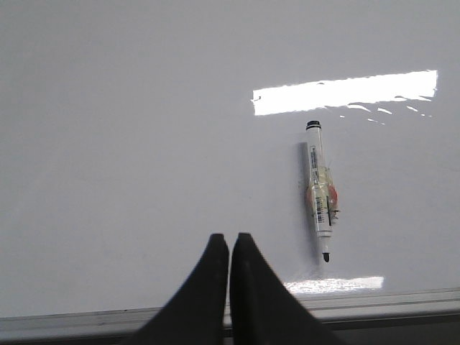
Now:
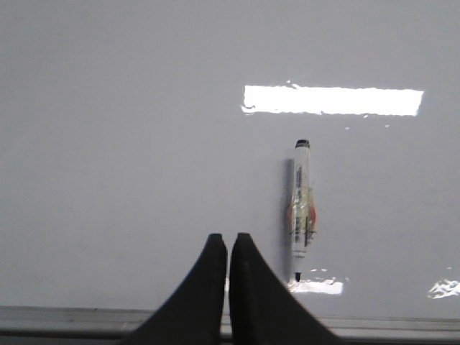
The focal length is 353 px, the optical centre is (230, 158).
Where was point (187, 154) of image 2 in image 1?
[200, 150]
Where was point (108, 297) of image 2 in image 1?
[137, 298]
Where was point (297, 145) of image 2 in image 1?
[308, 127]
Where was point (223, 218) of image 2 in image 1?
[242, 207]
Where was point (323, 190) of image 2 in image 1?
[341, 169]
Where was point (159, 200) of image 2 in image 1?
[178, 198]
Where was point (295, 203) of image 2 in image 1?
[313, 184]
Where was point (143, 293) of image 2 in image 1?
[171, 290]
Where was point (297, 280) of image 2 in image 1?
[327, 261]
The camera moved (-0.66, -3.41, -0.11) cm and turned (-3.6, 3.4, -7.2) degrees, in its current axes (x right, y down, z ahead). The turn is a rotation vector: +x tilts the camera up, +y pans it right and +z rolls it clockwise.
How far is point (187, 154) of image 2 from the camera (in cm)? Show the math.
In image 1: (200, 150)
Lens distortion: small
With the camera's turn undone = (200, 150) rotated by (3.6, -3.4, 7.2) degrees = (181, 123)
Parallax in y = 123 - 154 = -31 px
Pixels from centre = 123 - 158 = -35 px
Depth = (focal length * move down - pixels from centre * move ahead) / parallax = (353 * (-3.41) - (-35) * (-0.11)) / (-31) = (-1203.73 - 3.85) / (-31) = -1207.58 / (-31) = 39.0 cm
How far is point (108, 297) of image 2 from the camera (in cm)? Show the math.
In image 1: (137, 298)
Lens distortion: small
With the camera's turn undone = (137, 298) rotated by (3.6, -3.4, 7.2) degrees = (101, 261)
Parallax in y = 261 - 297 = -36 px
Pixels from centre = 261 - 158 = 103 px
Depth = (focal length * move down - pixels from centre * move ahead) / parallax = (353 * (-3.41) - 103 * (-0.11)) / (-36) = (-1203.73 - (-11.33)) / (-36) = -1192.4 / (-36) = 33.1 cm
